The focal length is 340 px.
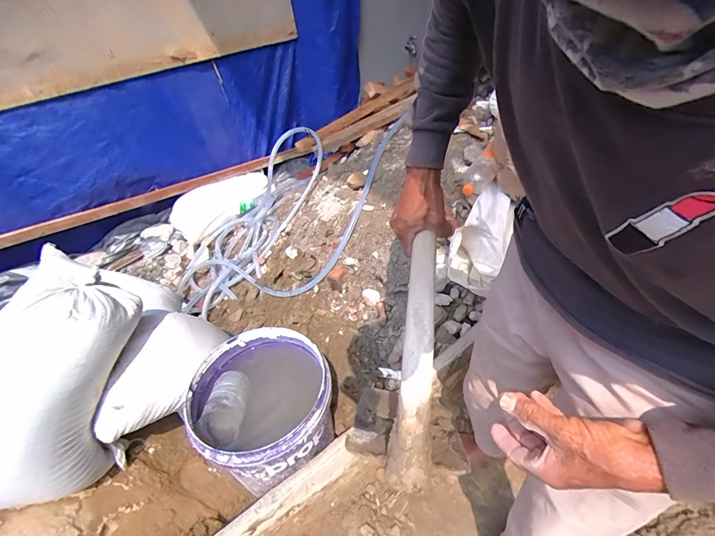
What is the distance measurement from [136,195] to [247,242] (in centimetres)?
59.0

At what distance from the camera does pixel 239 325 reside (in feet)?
4.06

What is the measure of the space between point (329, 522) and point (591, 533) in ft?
2.16

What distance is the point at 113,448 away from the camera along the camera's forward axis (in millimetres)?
823

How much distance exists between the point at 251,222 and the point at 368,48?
1.15 metres

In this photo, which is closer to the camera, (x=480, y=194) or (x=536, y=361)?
(x=536, y=361)

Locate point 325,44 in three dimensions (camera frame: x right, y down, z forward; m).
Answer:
(-0.168, -1.150, 1.769)

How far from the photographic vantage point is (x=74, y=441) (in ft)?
2.34

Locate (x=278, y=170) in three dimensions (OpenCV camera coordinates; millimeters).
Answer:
(-448, -549, 1944)

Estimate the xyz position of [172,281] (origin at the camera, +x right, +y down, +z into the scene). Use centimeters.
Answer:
(-81.3, 6.1, 150.6)

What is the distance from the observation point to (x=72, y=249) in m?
1.47

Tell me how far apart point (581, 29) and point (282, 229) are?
1.37 m

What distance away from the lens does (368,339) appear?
1066mm

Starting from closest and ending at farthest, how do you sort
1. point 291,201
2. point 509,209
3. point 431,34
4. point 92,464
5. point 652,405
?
point 652,405
point 431,34
point 92,464
point 509,209
point 291,201

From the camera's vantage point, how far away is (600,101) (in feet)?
0.55

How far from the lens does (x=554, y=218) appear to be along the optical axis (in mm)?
299

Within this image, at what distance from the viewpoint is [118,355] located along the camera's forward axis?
0.79 meters

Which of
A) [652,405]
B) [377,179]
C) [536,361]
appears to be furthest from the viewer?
[377,179]

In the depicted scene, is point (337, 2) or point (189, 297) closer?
point (189, 297)

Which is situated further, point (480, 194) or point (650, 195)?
point (480, 194)

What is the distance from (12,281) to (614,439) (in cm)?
202.3

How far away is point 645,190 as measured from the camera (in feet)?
0.57

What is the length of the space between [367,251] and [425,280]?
0.66 meters
